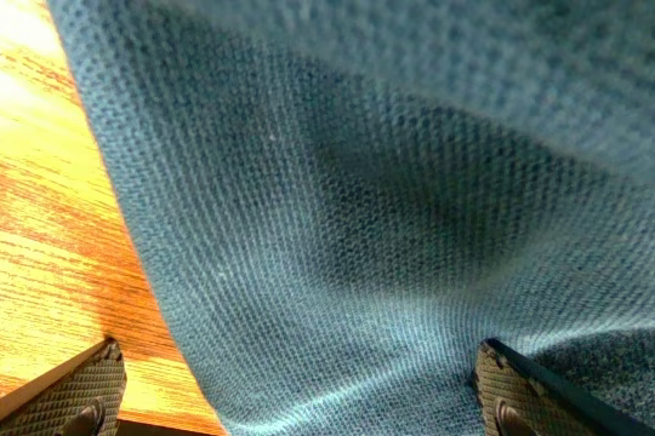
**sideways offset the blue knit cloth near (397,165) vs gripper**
1.6 cm right

